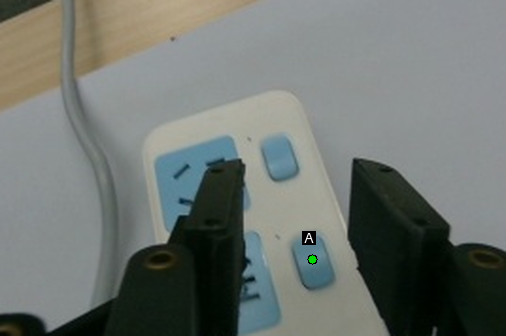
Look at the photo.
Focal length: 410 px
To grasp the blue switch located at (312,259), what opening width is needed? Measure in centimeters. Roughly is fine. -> 1 cm
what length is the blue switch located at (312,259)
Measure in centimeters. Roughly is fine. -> 2 cm
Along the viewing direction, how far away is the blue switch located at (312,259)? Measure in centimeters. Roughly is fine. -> 14 cm
